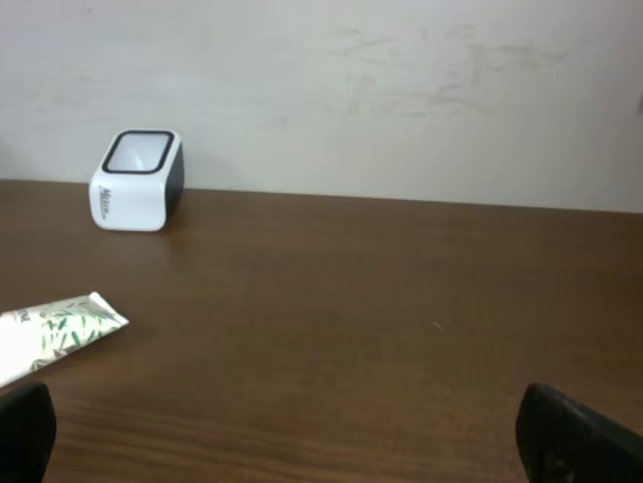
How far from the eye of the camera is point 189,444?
0.276 m

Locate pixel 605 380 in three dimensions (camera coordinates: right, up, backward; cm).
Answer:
(20.7, -10.2, -35.2)

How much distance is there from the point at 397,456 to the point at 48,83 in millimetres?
610

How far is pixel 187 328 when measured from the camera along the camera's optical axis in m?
0.373

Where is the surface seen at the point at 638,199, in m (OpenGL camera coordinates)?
(0.397, 0.053, -0.612)

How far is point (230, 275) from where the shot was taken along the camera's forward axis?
446 millimetres

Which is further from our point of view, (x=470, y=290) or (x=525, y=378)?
(x=470, y=290)

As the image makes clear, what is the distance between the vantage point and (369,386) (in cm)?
33.0

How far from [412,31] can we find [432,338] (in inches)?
13.83

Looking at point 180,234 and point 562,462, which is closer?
point 562,462

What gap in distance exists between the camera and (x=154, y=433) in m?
0.281

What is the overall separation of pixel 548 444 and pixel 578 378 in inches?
12.22

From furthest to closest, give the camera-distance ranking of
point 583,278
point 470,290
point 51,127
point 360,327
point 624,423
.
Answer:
point 51,127 > point 583,278 > point 470,290 > point 360,327 > point 624,423

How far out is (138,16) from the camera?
0.533 metres

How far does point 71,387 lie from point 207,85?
40.0 centimetres

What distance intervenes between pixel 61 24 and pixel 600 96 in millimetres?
654

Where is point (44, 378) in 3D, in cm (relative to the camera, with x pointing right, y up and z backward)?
(-20.3, -10.0, -31.4)

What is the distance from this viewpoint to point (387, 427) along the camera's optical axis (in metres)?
0.300

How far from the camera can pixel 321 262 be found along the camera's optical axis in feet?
1.562

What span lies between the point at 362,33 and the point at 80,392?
46.7 cm

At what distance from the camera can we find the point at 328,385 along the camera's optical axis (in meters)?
0.328

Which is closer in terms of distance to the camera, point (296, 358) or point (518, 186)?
point (296, 358)

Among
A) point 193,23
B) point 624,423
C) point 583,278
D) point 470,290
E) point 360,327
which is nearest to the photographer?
point 624,423
